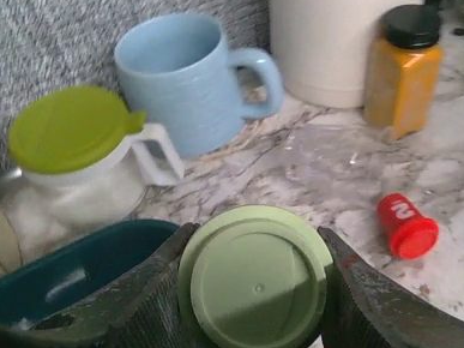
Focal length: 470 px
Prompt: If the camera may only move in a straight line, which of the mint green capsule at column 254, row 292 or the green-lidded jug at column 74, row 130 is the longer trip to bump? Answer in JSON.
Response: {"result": "the green-lidded jug"}

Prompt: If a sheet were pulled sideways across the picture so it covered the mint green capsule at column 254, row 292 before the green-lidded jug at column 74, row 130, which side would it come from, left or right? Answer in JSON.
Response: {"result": "right"}

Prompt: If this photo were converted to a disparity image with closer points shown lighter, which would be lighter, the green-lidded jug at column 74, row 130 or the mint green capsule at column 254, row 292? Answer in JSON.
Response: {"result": "the mint green capsule"}

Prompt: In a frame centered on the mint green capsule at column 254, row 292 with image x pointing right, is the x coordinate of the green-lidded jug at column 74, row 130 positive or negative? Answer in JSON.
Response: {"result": "negative"}

